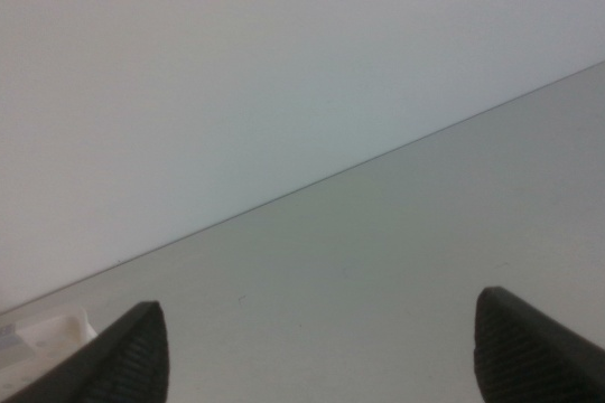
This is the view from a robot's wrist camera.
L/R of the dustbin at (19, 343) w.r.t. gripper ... left
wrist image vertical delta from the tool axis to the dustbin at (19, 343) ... down by 7.4 inches
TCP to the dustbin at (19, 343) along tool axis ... 9.6 inches
